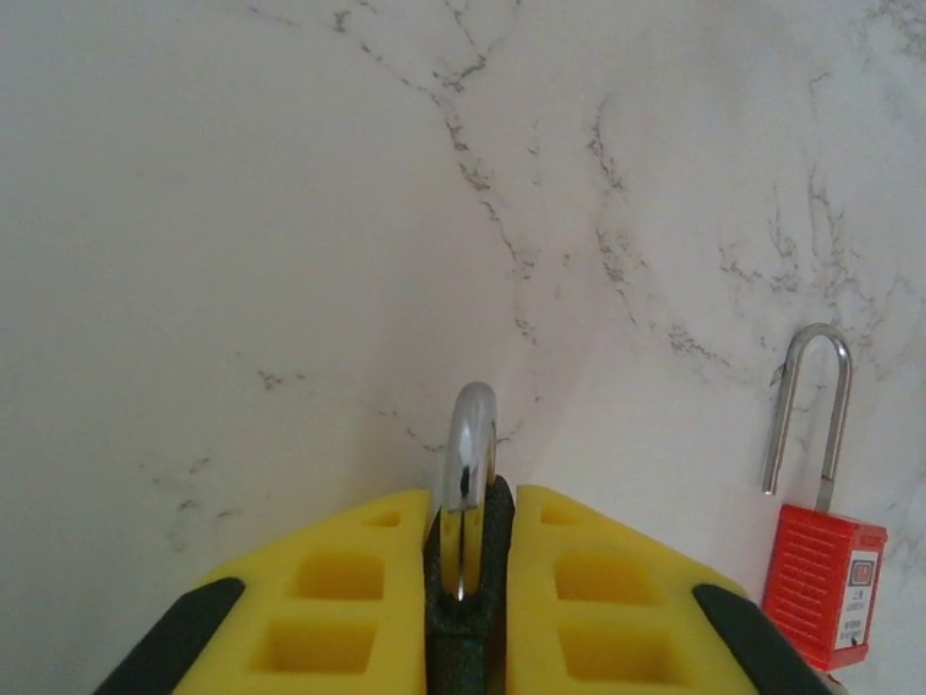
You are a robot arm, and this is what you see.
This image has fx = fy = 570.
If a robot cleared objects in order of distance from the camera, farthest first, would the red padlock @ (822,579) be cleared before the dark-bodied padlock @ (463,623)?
yes
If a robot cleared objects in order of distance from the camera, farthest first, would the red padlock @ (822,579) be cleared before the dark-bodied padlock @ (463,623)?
yes
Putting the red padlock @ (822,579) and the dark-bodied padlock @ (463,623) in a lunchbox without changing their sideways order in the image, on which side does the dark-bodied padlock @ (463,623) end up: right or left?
left
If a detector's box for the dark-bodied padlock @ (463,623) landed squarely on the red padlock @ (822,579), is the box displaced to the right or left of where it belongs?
right
